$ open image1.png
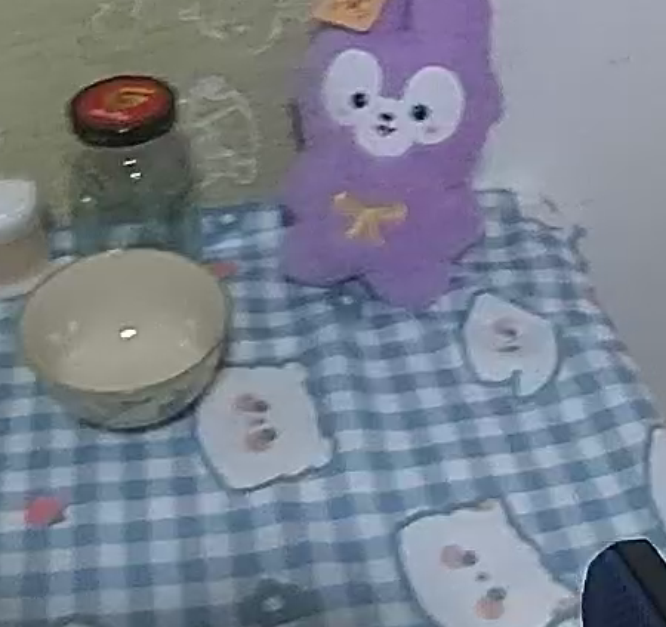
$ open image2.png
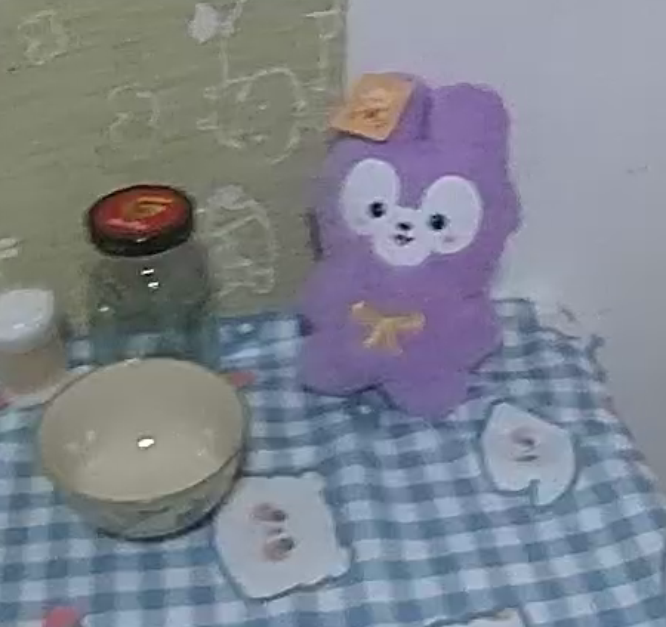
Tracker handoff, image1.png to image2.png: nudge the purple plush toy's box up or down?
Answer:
Down
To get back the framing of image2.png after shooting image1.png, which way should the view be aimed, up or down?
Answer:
Up
